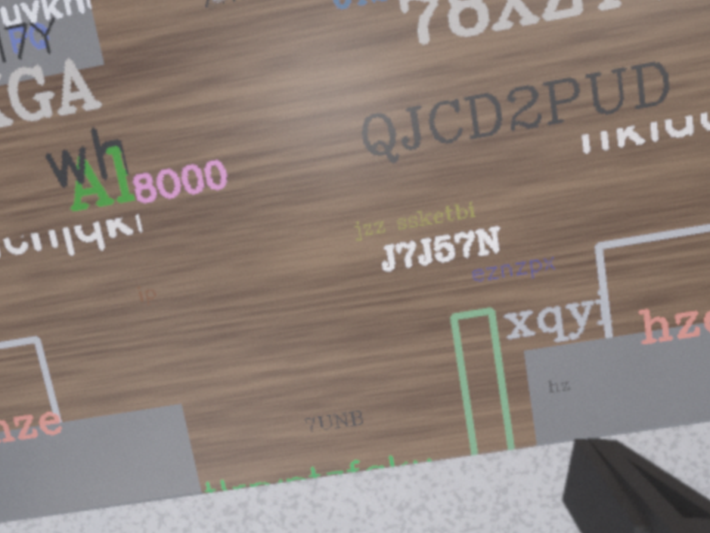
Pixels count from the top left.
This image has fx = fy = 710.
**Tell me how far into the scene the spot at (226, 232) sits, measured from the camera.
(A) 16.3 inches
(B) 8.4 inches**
(B)

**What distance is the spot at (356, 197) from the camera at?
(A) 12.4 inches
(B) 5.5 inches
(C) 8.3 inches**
(C)

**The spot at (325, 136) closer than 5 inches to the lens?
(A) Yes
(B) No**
(B)

